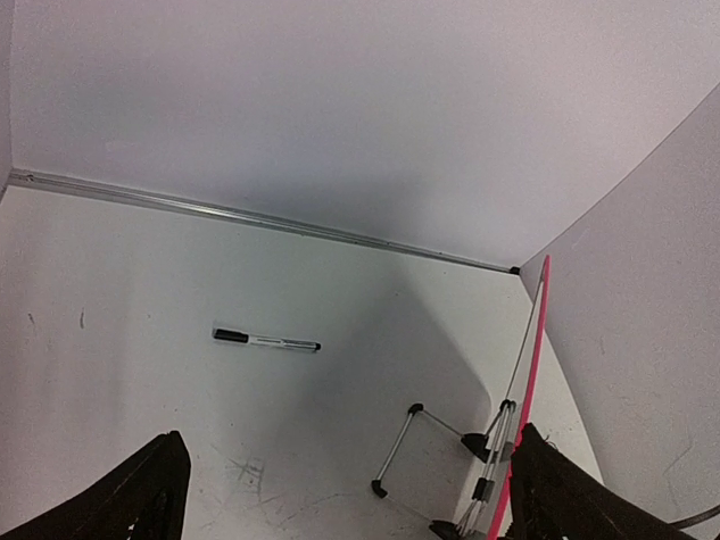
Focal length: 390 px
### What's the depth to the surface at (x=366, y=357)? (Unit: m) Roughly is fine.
0.55 m

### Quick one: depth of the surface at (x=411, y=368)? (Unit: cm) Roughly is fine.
59 cm

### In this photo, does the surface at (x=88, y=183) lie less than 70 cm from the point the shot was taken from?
yes

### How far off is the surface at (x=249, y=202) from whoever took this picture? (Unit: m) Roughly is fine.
0.60 m

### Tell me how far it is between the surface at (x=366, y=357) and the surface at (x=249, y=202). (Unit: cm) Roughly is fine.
30 cm

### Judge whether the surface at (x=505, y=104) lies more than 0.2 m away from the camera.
yes

